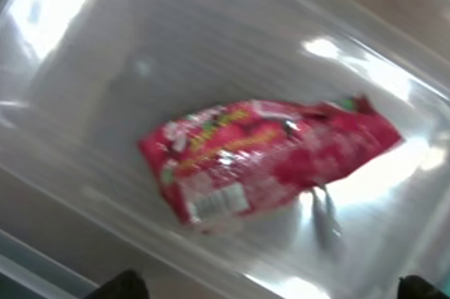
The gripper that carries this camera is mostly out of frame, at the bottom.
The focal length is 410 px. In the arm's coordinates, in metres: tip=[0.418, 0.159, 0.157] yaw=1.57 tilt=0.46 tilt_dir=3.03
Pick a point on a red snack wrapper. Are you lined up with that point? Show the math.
Red snack wrapper: at (248, 152)
Going straight down, the gripper lands at: (258, 206)
Gap right in the image: about -0.006 m
Gap up in the image: about 0.030 m
Image right, in the arm's axes = (cos(yaw), sin(yaw)) = (cos(1.57), sin(1.57)) = (0.001, 1.000)
Image up, in the arm's axes = (-sin(yaw), cos(yaw)) = (-1.000, 0.001)
Move = gap right * image right + gap up * image up = -0.006 * (0.001, 1.000) + 0.030 * (-1.000, 0.001) = (-0.030, -0.006) m
New position = tip + move = (0.418, 0.159) + (-0.030, -0.006) = (0.388, 0.153) m
Length of the move = sqrt((-0.030)^2 + (-0.006)^2) = 0.031 m
Lined up (within 0.02 m)? 0.031 >= 0.02, so no
